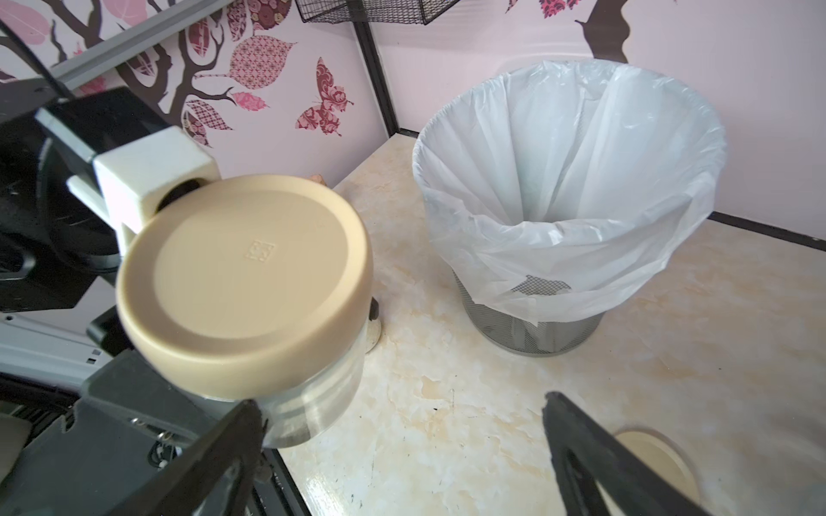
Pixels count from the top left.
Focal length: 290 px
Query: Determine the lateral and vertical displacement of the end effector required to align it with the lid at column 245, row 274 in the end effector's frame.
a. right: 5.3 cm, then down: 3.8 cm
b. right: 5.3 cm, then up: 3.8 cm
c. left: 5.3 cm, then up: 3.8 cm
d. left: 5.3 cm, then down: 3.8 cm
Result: c.
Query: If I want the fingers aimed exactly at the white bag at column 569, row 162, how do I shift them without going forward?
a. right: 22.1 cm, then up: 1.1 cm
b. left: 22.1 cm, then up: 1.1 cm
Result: a.
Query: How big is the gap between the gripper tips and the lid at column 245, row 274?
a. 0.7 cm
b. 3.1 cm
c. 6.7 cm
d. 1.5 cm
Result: c.
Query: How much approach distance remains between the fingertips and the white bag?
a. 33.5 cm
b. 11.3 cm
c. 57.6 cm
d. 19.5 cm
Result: a.
